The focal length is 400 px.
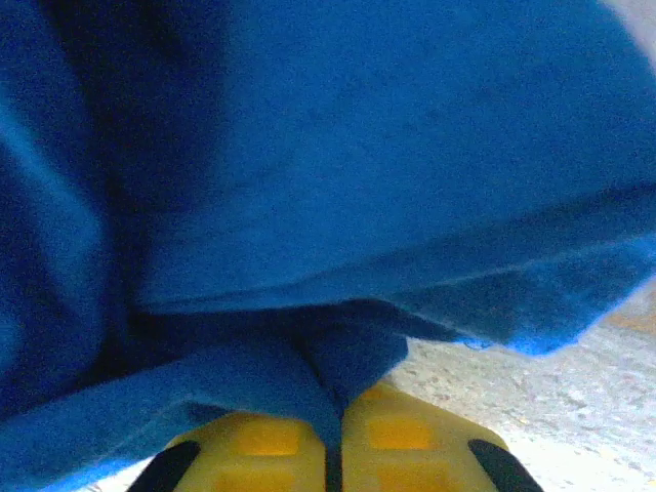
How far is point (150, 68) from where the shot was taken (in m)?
0.075

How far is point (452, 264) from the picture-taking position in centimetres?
6.5

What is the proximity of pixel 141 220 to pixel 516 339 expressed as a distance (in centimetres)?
7.8

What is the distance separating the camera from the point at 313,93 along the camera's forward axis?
6.9 centimetres

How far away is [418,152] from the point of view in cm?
6.5

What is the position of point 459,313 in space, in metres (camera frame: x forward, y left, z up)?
(0.075, -0.024, -0.012)

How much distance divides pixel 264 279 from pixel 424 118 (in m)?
0.040

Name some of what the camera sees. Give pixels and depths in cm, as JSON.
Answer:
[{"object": "crumpled royal-blue cloth t-shirt", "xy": [390, 154], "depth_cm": 6.7}]

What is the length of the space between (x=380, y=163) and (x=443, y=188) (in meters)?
0.011

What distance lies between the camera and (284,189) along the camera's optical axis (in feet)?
0.242

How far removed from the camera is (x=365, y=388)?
0.081 meters

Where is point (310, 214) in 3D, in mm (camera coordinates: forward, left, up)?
(72, 3, 6)

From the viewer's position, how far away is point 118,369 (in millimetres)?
84

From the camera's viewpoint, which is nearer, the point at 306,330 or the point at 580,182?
the point at 580,182

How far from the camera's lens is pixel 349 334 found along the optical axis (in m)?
0.083

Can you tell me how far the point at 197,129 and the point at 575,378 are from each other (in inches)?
3.42
